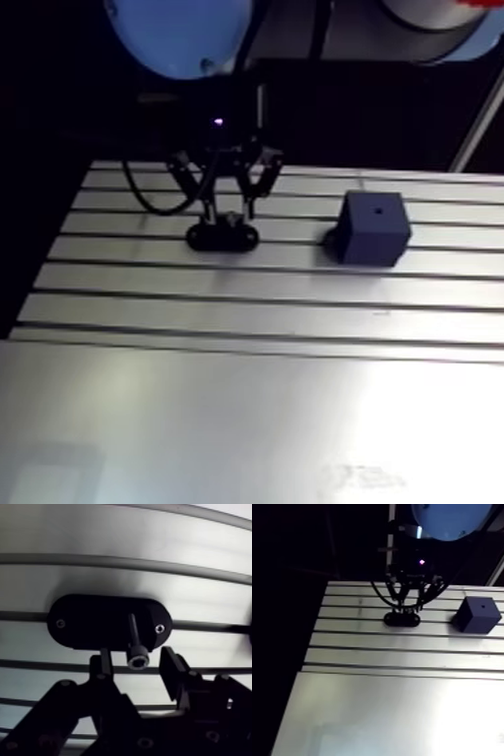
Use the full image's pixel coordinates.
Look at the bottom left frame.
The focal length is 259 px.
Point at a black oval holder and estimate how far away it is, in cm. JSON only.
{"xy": [90, 623], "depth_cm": 20.5}
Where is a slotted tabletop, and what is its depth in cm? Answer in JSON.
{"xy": [9, 584], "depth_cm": 20.2}
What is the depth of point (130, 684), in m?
0.25
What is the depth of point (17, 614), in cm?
22.0
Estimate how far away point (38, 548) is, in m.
0.19
